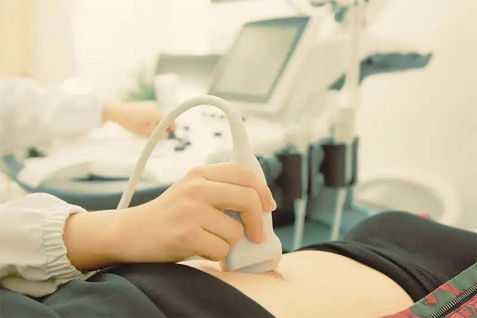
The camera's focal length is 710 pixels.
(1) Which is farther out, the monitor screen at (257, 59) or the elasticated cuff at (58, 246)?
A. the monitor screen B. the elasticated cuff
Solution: A.
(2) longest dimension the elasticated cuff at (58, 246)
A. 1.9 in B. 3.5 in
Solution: B.
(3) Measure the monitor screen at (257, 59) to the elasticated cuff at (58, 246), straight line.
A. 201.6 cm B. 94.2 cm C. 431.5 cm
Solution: B.
